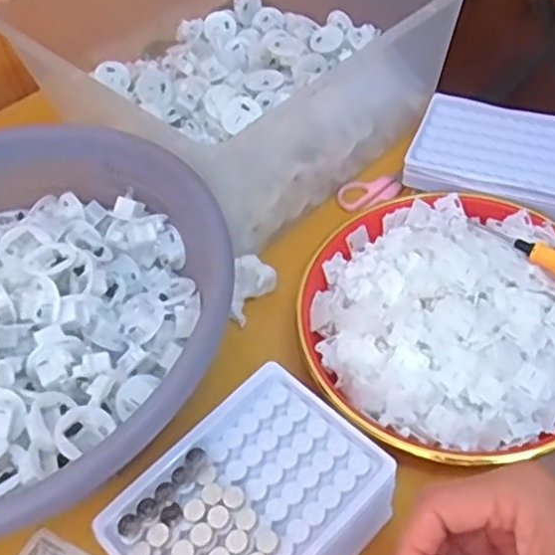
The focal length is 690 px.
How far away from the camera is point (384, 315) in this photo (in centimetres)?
46.1

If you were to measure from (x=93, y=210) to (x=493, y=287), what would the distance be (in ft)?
0.948

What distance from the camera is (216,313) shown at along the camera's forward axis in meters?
0.402

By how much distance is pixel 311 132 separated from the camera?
1.828 feet

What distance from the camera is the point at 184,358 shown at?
39.5cm

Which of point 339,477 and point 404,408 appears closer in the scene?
point 339,477

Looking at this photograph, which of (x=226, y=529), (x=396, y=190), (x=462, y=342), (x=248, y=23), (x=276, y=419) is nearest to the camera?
(x=226, y=529)

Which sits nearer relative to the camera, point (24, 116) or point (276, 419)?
point (276, 419)

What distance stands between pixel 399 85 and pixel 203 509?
0.417 metres

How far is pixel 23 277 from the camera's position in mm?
445

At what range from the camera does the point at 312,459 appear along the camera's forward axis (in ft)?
1.238

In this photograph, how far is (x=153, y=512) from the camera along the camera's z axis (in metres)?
0.367

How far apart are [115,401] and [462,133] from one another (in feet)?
1.157

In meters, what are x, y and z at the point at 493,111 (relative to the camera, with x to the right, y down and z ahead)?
(0.186, -0.142, 0.579)

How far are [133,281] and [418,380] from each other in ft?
0.673

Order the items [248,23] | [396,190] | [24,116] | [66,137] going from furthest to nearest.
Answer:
[24,116] → [248,23] → [396,190] → [66,137]

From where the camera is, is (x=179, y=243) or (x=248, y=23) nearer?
(x=179, y=243)

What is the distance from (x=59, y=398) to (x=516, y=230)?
342 millimetres

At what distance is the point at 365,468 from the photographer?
0.372 metres

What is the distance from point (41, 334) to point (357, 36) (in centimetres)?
39.2

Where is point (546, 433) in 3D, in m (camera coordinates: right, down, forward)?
(0.163, 0.094, 0.420)

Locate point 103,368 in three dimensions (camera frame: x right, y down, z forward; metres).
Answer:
(-0.104, 0.054, 0.427)

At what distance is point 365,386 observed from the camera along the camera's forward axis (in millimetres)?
441
